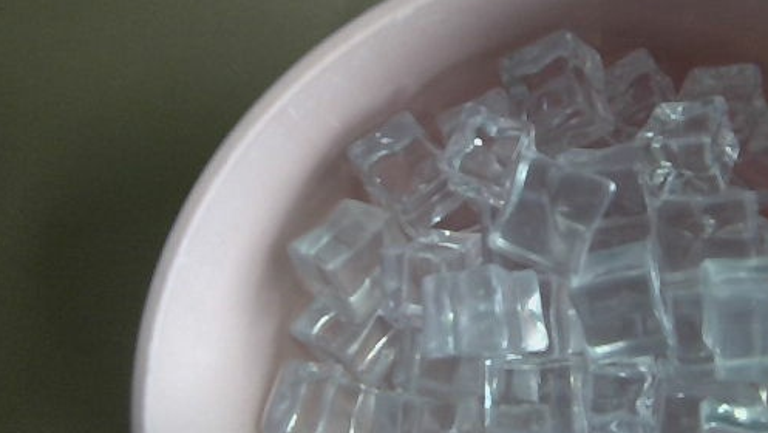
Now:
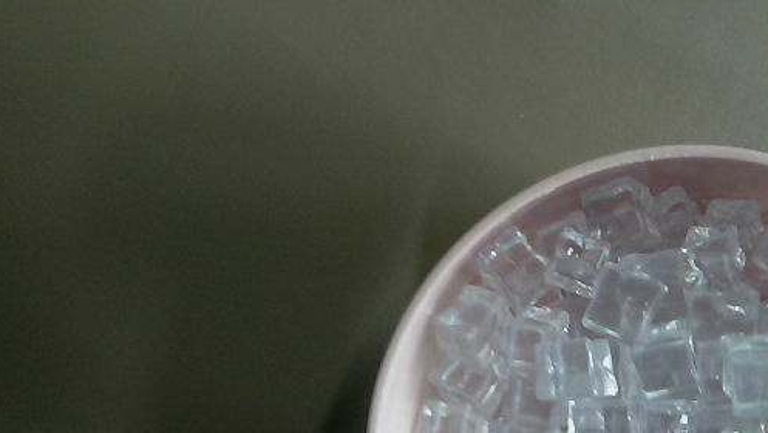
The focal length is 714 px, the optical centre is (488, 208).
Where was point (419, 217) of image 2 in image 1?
hidden
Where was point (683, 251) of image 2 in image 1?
[645, 136]
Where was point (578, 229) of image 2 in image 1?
[495, 111]
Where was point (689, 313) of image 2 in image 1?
[654, 229]
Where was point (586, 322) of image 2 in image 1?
[495, 242]
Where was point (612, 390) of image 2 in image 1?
[538, 343]
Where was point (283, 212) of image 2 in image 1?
[111, 110]
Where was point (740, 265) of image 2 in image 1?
[731, 158]
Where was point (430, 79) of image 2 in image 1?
out of view
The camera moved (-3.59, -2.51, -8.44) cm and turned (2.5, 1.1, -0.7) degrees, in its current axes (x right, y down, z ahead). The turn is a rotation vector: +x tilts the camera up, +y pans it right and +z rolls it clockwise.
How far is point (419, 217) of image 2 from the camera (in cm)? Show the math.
Same point in image 1: hidden, so can't triangulate
Depth by eye ≈ 31.7 cm
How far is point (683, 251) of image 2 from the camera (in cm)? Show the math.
Same point in image 1: (645, 136)
Lens distortion: small
Corrected for the turn = (645, 136) rotated by (-2.5, -1.1, 0.7) degrees = (631, 169)
Shift in y = 169 − 251 = -82 px
Pixels from centre = 169 − 208 = -39 px
Depth = (focal length × move down − pixels from centre × move ahead) / shift = (714 × (-2.51) − (-39) × (-8.44)) / (-82) = (-1792.14 − 329.16) / (-82) = -2121.3 / (-82) = 25.9 cm
